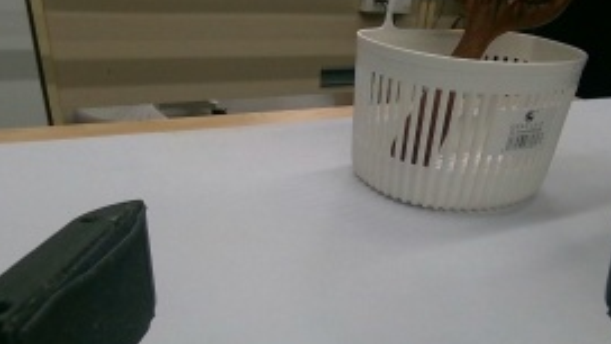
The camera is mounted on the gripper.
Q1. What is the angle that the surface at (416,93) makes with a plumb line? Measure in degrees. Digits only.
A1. 7

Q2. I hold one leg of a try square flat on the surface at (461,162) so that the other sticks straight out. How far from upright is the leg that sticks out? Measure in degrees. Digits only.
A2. 90

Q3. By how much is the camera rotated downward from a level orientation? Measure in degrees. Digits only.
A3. 24

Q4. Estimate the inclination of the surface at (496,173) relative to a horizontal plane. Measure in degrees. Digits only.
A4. 85

